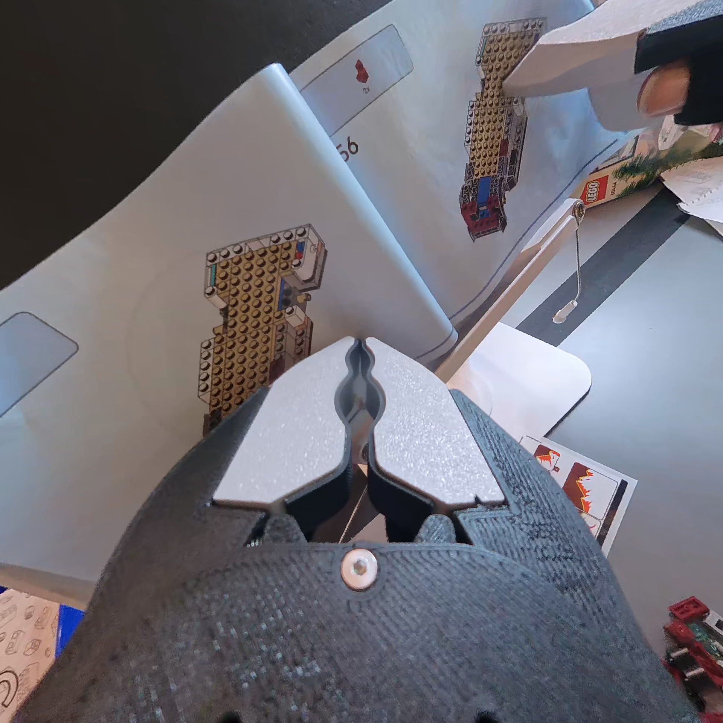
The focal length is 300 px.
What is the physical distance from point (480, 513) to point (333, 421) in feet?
0.136

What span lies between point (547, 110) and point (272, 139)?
0.554 ft

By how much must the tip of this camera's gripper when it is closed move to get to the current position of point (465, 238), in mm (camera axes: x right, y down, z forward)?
(53, -53, 8)

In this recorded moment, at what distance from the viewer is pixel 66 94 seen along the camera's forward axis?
0.081 metres

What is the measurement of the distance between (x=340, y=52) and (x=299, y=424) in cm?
13.5

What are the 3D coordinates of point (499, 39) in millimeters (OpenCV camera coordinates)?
(67, -156, 147)

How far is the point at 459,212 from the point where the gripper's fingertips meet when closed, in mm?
80

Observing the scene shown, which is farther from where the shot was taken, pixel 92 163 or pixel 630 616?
pixel 92 163

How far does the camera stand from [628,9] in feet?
0.380

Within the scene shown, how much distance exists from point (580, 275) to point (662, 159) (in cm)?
17.2

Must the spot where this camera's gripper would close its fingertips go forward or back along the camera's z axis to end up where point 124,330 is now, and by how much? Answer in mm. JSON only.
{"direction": "back", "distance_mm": 61}

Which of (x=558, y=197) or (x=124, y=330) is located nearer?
(x=124, y=330)

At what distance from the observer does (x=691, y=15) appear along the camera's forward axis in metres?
0.102

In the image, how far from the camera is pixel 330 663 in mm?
40

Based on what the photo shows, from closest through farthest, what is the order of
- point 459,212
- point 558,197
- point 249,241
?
1. point 249,241
2. point 459,212
3. point 558,197

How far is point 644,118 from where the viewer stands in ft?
0.480

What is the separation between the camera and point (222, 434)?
0.260 feet

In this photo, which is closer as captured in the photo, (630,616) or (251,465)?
(630,616)

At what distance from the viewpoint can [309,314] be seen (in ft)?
0.350

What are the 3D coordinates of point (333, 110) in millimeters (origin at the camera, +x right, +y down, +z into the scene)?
(-10, -94, 113)

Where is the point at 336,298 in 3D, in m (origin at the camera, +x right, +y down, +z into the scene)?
(-0.009, -0.023, 0.110)

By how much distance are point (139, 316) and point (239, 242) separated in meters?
0.035

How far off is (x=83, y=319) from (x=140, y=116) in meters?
0.063

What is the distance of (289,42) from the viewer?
10.5 centimetres

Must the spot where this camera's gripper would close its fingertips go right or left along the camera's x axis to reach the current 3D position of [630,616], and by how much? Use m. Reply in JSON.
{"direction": "right", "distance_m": 0.044}

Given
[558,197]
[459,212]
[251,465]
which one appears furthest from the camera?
[558,197]

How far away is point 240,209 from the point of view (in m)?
0.090
